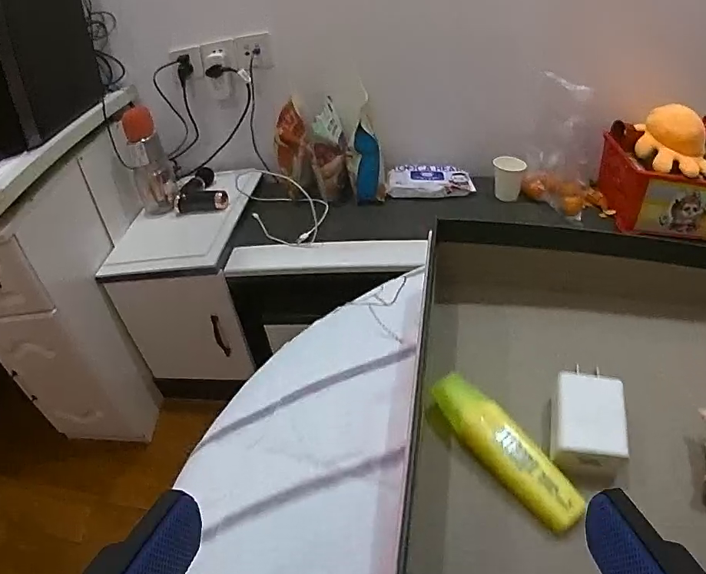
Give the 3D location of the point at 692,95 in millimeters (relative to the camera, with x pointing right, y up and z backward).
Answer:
(811, 514, -881)

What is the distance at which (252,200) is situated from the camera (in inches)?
43.65

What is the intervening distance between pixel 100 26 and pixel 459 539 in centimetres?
128.0

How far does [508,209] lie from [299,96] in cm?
54.4

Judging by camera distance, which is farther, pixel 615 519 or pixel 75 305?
pixel 75 305

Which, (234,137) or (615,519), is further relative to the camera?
(234,137)

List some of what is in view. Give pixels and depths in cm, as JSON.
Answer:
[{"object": "white charger", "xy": [587, 423], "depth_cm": 21.3}, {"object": "striped cloth", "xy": [291, 466], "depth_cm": 24.0}, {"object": "yellow highlighter", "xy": [508, 450], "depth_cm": 21.5}]

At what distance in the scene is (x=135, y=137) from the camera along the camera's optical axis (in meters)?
0.935

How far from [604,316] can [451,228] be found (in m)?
0.126

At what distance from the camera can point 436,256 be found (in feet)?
0.976

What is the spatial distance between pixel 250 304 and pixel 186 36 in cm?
66.6

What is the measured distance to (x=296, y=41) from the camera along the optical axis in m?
0.969

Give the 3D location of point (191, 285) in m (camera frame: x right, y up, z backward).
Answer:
(-0.328, 0.010, -0.929)

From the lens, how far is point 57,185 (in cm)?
79.9

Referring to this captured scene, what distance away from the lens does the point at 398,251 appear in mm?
912

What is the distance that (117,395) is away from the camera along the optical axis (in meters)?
0.995

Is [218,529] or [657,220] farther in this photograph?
[657,220]

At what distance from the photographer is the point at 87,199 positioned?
905 mm
